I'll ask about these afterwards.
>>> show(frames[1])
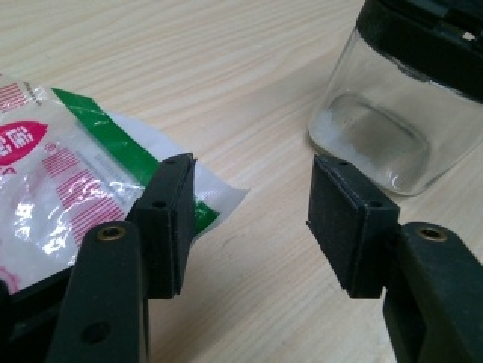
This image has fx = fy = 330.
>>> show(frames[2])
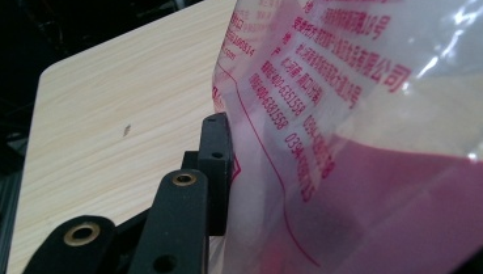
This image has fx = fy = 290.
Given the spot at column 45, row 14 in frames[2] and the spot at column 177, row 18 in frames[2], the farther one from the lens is the spot at column 45, row 14 in frames[2].
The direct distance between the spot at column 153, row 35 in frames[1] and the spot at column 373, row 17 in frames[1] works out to 15.1 cm.
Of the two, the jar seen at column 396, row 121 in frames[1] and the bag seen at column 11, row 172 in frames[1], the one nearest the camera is the bag.
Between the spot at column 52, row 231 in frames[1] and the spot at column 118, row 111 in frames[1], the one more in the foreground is the spot at column 52, row 231 in frames[1].
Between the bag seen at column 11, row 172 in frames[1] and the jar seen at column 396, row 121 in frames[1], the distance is 15.8 cm.
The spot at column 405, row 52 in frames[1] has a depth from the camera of 13.0 cm.
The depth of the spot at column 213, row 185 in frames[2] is 8.6 cm.
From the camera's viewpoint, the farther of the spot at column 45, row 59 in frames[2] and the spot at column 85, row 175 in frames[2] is the spot at column 45, row 59 in frames[2].
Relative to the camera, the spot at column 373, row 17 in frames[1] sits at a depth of 13.2 cm.
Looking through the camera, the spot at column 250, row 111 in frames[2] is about 10.6 cm away.
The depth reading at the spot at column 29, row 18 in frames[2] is 108.9 cm.
